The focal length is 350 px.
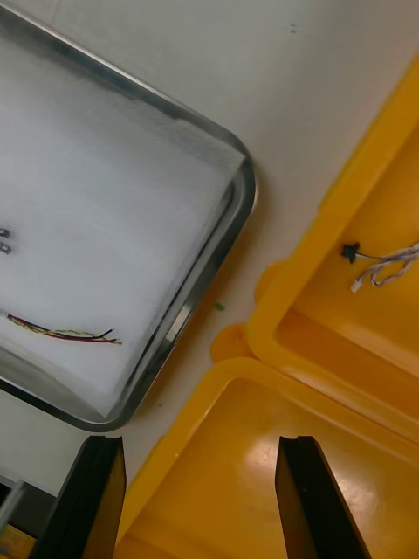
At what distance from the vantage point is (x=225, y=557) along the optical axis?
0.355 meters

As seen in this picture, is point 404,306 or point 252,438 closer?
point 404,306

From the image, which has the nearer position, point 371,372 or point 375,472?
point 371,372

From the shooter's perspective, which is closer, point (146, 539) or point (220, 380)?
point (220, 380)

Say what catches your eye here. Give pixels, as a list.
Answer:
- pale twisted cable (385,262)

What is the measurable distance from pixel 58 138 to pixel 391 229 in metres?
0.241

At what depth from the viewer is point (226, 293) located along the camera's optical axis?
268mm

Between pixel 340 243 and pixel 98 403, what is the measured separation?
9.20 inches

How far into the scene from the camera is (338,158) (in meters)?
0.229

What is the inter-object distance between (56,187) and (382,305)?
256 millimetres

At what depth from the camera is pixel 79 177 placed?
9.74 inches

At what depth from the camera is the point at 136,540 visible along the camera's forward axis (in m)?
0.359

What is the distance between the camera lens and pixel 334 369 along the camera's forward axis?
212 mm

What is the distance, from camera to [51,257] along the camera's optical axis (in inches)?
10.57

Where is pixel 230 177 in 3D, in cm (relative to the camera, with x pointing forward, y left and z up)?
(23.7, -1.9, 7.0)

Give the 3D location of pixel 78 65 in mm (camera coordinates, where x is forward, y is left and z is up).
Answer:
(208, 76, 131)

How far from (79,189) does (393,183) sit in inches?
8.58

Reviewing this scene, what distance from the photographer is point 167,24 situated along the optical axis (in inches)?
8.49
